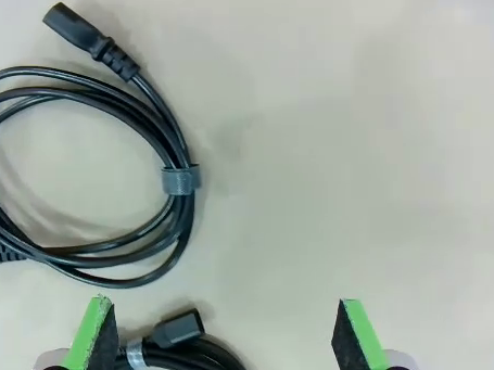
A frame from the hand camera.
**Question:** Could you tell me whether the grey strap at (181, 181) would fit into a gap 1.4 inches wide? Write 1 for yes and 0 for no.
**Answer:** 1

